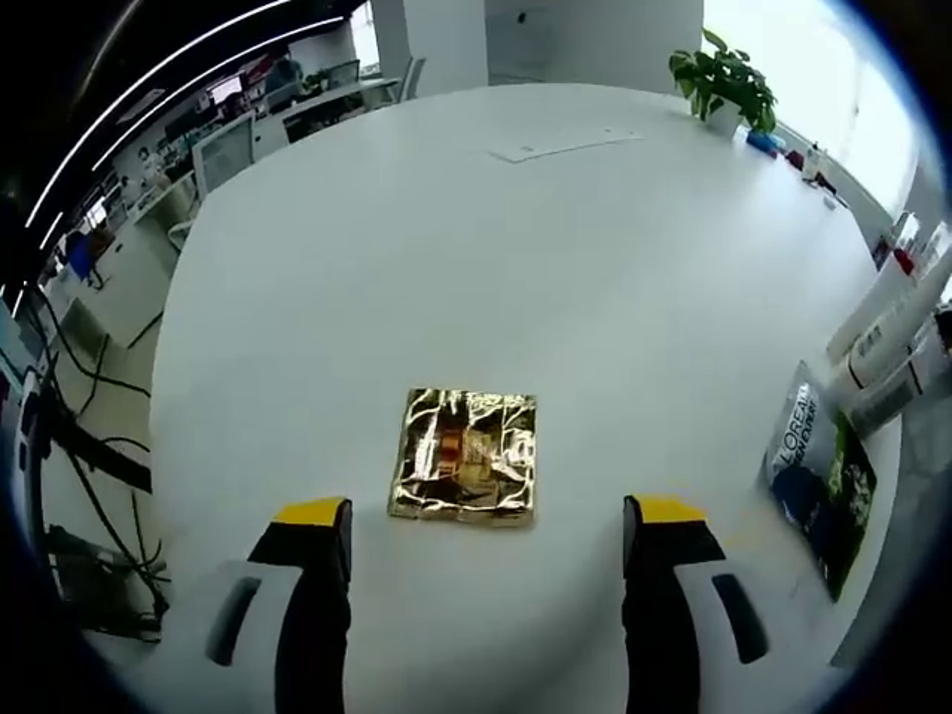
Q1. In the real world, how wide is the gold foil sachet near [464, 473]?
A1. 63 millimeters

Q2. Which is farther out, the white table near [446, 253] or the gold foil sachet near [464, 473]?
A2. the white table

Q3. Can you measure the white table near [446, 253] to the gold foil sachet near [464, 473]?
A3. 152 millimeters

